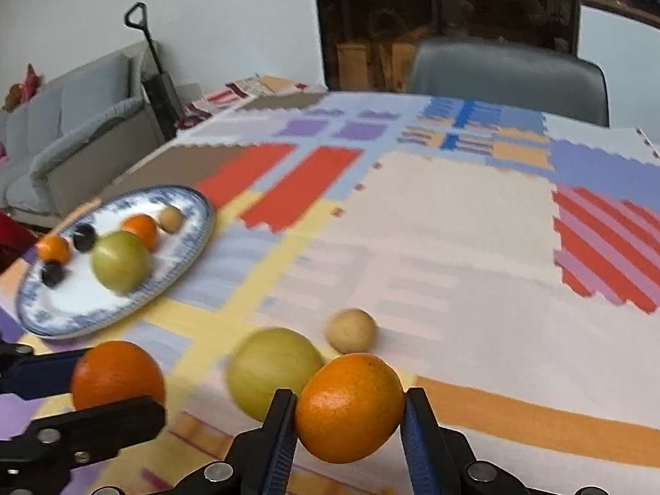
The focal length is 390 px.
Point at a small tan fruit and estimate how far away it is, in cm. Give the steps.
Position in the image: (351, 329)
Edges: (324, 331), (377, 331)
Size in pixels = 377 - 324 = 53 px
Physical size: about 2.9 cm
Distance = focal length * physical size / size in pixels = 390 * 2.9 / 53 = 21.3 cm
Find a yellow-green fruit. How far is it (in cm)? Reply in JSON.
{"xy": [268, 360], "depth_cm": 17.1}
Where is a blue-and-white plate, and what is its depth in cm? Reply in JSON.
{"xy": [69, 309], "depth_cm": 26.8}
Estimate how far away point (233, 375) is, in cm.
17.5
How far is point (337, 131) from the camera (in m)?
0.487
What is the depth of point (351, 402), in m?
0.102
